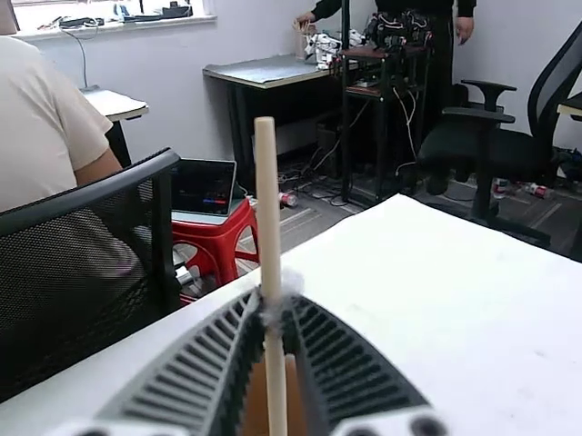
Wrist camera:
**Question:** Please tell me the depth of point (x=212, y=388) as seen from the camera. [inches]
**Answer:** 3

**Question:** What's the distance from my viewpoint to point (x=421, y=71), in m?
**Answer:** 2.12

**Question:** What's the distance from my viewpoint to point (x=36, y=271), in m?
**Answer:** 0.54

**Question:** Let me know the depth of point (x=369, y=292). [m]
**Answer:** 0.56

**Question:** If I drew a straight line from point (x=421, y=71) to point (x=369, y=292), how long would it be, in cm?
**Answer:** 187

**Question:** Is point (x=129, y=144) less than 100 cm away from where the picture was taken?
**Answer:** no

